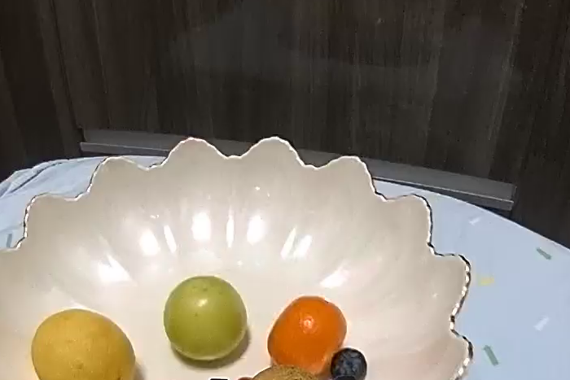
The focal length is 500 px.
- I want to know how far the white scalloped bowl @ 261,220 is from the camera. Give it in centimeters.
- 35.9 centimeters
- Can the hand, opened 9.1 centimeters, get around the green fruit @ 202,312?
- yes
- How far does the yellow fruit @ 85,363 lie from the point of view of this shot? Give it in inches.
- 9.1 inches
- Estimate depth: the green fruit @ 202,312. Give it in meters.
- 0.270 meters
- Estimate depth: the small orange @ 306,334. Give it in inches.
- 10.2 inches
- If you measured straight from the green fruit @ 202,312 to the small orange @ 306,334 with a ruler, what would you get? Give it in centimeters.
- 5.8 centimeters
